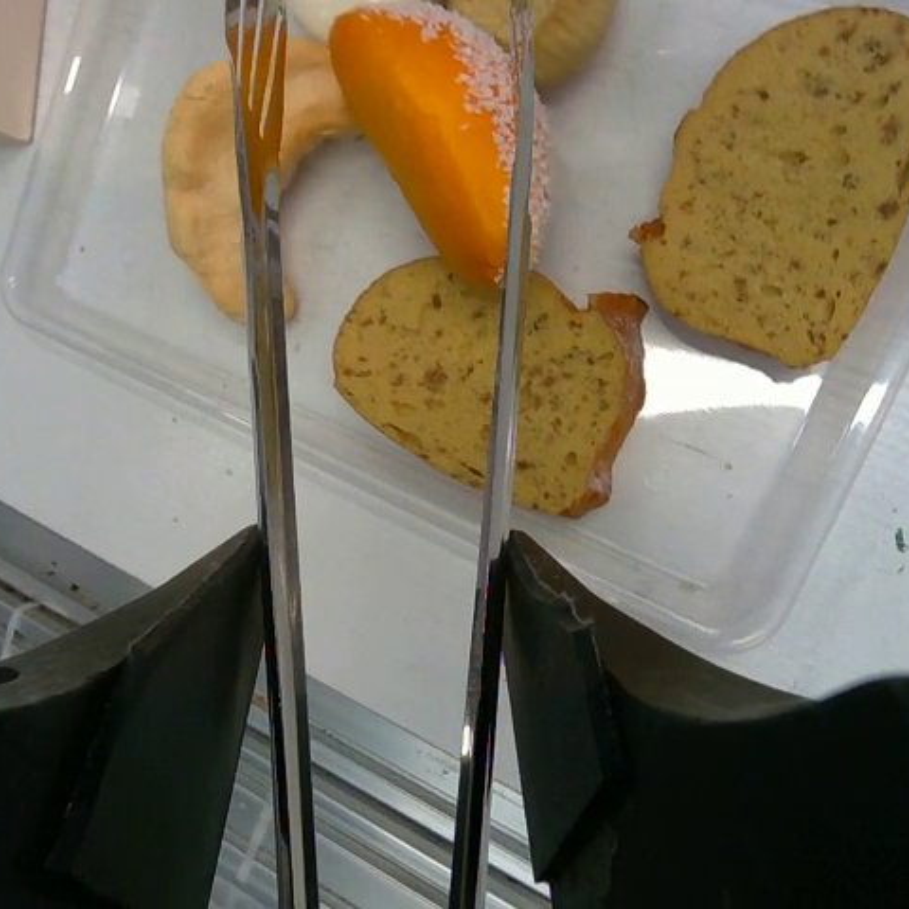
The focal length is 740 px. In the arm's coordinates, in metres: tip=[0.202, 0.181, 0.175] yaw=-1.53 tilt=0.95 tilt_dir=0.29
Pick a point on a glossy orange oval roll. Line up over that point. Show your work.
Glossy orange oval roll: at (425, 76)
Going straight down, the gripper lands at: (532, 515)
Offset right in the picture ≈ -0.020 m
Offset up in the picture ≈ 0.143 m
Picture right, in the arm's axes = (cos(yaw), sin(yaw)) = (cos(-1.53), sin(-1.53)) = (0.041, -0.999)
Picture up, in the arm's axes = (-sin(yaw), cos(yaw)) = (0.999, 0.041)
Move = offset right × picture right + offset up × picture up = -0.020 × (0.041, -0.999) + 0.143 × (0.999, 0.041) = (0.142, 0.026) m
New position = tip + move = (0.202, 0.181) + (0.142, 0.026) = (0.344, 0.207) m
Distance to move = √(0.142² + 0.026²) = 0.144 m
Lined up already (within 0.02 m)? 0.144 ≥ 0.02, so no
